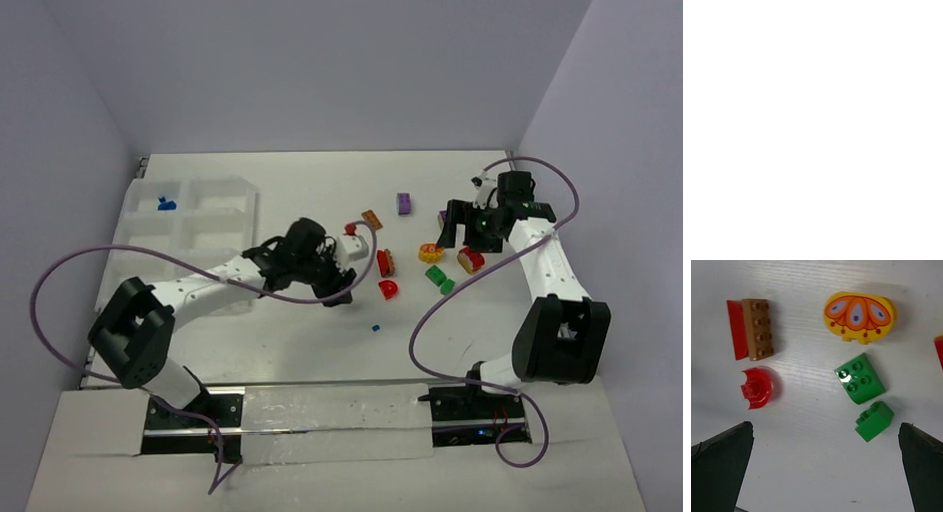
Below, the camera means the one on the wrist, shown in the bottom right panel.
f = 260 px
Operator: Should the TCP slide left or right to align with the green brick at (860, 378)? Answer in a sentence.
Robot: With the gripper as reference, the green brick at (860, 378) sits to the right.
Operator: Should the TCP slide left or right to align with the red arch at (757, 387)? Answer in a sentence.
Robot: With the gripper as reference, the red arch at (757, 387) sits to the left.
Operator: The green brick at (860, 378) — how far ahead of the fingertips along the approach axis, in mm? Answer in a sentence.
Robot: Along the gripper's pointing direction, the green brick at (860, 378) lies ahead of the fingertips by 91 millimetres.
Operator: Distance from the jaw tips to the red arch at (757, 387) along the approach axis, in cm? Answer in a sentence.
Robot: Only counting the approach direction, the red arch at (757, 387) is forward of the fingertip plane by 12.2 centimetres.
